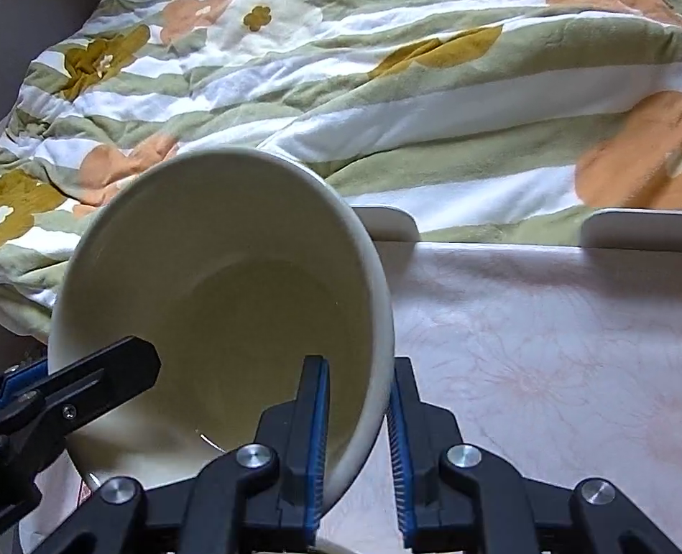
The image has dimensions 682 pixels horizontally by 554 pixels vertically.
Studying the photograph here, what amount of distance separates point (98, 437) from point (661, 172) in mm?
556

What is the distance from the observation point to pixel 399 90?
1.680ft

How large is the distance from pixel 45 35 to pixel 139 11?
310mm

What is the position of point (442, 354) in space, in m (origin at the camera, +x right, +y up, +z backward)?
(0.058, -0.045, -0.246)

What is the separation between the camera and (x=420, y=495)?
0.070 m

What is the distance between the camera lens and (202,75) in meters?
0.801

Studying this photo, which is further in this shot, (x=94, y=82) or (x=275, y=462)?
(x=94, y=82)

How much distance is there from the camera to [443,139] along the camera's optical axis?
517 mm

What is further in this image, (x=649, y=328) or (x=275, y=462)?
(x=649, y=328)

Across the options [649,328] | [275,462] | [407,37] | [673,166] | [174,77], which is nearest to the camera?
[275,462]

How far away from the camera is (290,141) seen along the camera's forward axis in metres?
0.579

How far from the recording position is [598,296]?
0.732ft

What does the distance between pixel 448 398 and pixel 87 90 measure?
1035 mm

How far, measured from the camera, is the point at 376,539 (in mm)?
212

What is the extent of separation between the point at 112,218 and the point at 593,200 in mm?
471

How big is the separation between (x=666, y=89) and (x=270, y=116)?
0.604m

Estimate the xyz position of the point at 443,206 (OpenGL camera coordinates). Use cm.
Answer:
(11.9, 8.1, -49.6)

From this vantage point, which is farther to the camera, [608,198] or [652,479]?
[608,198]

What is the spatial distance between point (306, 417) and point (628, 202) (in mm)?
466

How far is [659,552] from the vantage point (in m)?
0.046

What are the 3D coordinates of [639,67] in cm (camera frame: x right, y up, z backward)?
(38.9, 27.0, -42.8)

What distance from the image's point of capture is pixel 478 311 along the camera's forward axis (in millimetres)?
248

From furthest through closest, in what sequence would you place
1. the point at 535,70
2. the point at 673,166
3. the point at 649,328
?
the point at 535,70, the point at 673,166, the point at 649,328
